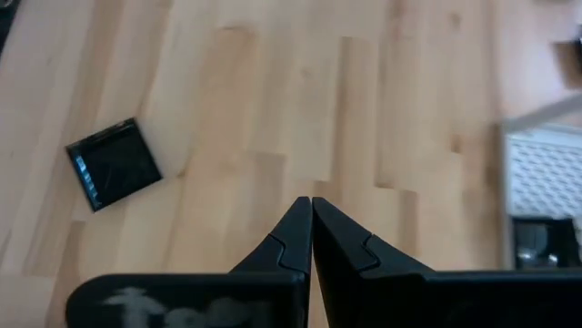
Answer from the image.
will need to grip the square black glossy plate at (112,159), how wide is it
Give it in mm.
61
